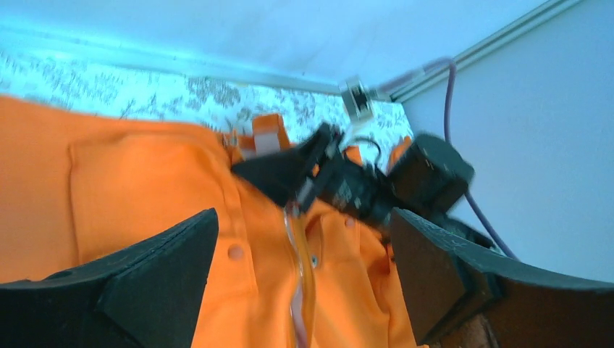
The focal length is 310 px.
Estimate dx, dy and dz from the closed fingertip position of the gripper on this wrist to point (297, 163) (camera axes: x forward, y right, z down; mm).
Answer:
(181, -10, -33)

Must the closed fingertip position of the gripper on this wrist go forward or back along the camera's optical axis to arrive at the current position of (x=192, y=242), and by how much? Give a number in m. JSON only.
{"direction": "back", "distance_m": 0.032}

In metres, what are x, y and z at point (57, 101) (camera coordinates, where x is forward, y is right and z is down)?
(0.294, -0.240, -0.072)

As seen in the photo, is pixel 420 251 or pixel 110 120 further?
pixel 110 120

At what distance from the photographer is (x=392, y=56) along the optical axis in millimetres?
619

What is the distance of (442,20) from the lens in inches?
21.10

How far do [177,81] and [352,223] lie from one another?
1.044ft

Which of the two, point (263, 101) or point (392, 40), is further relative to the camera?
point (392, 40)

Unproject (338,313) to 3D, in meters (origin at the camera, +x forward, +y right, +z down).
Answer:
(0.424, 0.041, 0.186)

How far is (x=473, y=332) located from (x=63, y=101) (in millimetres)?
372

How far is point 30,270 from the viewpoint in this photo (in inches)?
9.18

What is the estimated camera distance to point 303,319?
0.366m

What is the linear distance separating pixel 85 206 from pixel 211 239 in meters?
0.202

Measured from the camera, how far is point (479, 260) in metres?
0.082

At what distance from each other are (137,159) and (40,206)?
89 mm

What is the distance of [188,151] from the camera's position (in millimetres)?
350

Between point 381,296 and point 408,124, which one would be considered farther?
point 408,124

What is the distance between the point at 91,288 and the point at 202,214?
0.227 feet

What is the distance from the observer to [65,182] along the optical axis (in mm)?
270

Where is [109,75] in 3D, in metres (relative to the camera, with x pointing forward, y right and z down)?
(0.336, -0.217, -0.111)

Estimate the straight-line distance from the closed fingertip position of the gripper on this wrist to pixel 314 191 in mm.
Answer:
170

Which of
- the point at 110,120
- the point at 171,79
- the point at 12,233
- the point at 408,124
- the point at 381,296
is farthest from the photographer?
the point at 408,124

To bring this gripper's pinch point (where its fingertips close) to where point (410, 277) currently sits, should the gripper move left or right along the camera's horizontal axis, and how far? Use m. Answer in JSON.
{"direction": "right", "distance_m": 0.041}

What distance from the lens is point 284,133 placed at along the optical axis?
0.413m

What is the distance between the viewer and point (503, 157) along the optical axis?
0.695 meters

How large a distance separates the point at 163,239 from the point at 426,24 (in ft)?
1.886

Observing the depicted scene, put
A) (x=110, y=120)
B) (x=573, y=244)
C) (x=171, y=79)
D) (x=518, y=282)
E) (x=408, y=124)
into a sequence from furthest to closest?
1. (x=408, y=124)
2. (x=573, y=244)
3. (x=171, y=79)
4. (x=110, y=120)
5. (x=518, y=282)
